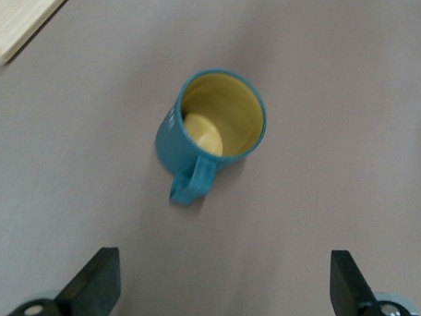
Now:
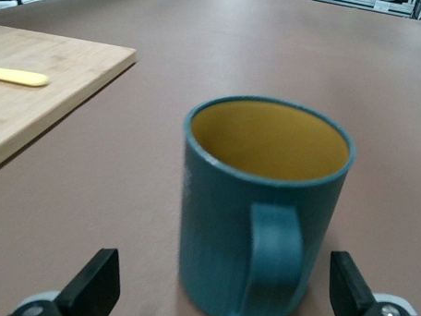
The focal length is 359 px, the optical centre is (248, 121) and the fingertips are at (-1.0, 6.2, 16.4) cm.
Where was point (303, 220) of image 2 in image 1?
[219, 168]
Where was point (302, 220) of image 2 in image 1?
[218, 168]
